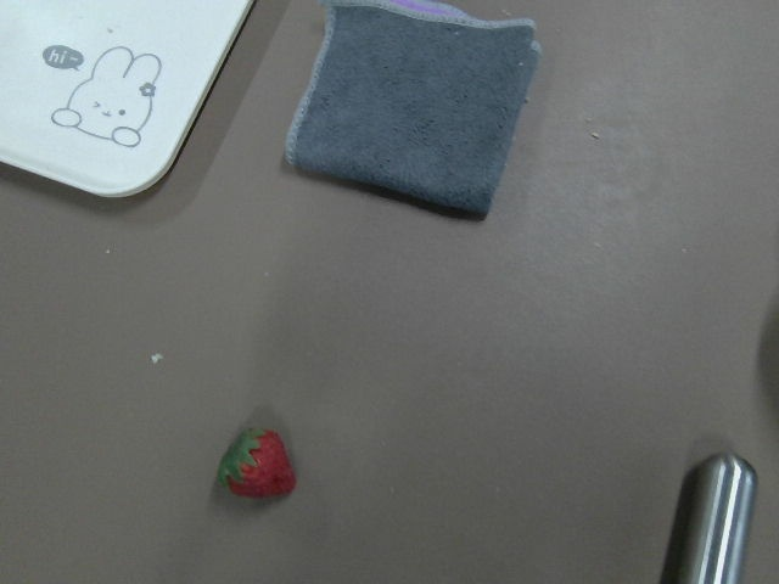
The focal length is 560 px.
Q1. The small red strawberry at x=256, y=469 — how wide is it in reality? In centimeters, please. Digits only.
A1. 3.2

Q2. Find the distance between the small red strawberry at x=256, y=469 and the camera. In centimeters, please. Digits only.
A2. 26.2

